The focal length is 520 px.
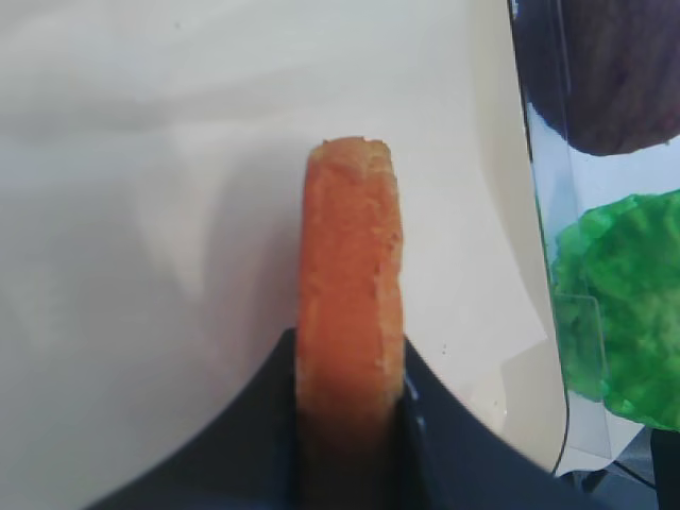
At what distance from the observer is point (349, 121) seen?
0.563 feet

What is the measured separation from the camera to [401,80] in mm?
184

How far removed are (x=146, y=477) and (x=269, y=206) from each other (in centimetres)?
10.0

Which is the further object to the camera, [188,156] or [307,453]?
[188,156]

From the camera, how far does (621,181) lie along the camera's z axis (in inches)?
11.02

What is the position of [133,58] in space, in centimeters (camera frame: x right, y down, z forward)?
(-5.2, -4.3, 13.2)

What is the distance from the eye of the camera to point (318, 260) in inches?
3.33

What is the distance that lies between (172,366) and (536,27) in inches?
7.35

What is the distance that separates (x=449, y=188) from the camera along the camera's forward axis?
0.20 m

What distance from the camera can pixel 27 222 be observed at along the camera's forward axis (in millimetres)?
120

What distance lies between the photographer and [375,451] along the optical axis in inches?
3.08

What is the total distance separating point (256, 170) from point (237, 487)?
0.10 meters

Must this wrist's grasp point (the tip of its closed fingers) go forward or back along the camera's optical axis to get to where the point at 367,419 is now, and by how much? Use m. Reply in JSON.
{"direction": "back", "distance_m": 0.043}

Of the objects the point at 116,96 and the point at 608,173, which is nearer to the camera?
the point at 116,96

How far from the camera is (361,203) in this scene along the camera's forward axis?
0.09 meters

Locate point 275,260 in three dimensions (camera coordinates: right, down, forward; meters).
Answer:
(-0.020, 0.009, 0.158)

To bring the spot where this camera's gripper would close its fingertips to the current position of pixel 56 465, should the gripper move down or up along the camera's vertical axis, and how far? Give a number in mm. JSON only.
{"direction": "down", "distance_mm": 28}

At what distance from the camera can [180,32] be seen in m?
0.14

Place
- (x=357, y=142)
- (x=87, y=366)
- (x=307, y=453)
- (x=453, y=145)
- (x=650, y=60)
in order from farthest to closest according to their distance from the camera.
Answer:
(x=453, y=145), (x=650, y=60), (x=87, y=366), (x=357, y=142), (x=307, y=453)

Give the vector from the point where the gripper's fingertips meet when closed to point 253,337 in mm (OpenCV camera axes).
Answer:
(-27, 4, 34)

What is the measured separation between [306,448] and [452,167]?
5.61 inches

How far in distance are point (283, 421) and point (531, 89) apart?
192 millimetres

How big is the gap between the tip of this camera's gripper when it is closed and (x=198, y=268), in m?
0.05

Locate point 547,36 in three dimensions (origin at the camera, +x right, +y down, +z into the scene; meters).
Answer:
(0.082, -0.078, 0.209)

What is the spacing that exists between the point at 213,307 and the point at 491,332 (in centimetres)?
12.3

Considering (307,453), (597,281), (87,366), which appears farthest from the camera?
(597,281)
